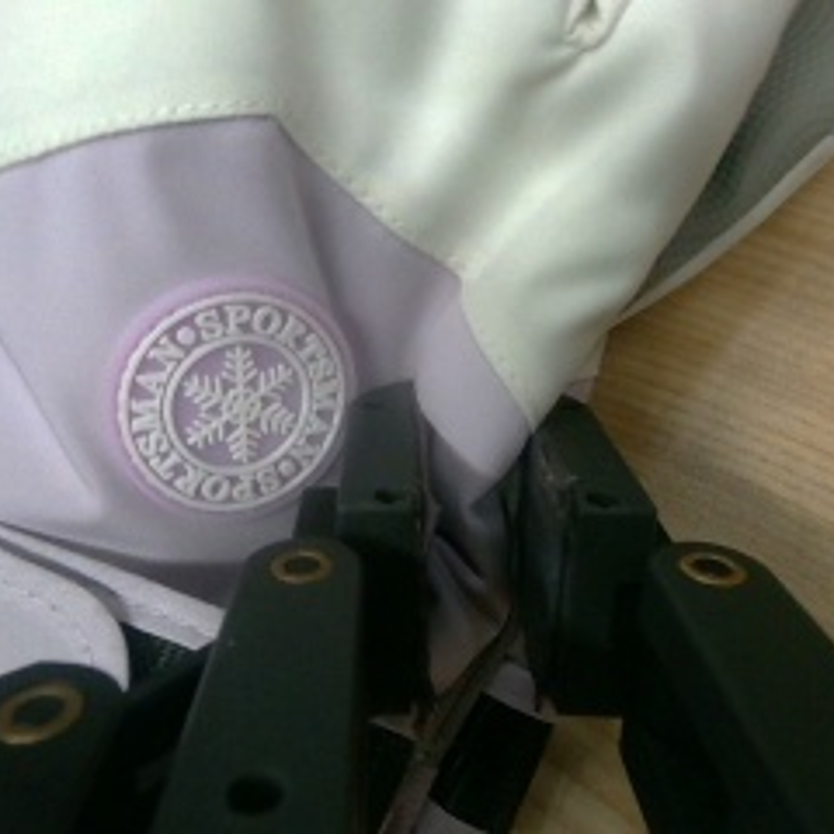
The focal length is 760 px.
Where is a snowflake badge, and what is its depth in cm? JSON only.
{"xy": [231, 397], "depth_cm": 8.5}
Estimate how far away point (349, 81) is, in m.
0.081
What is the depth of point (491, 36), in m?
0.080
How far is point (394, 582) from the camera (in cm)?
7.4
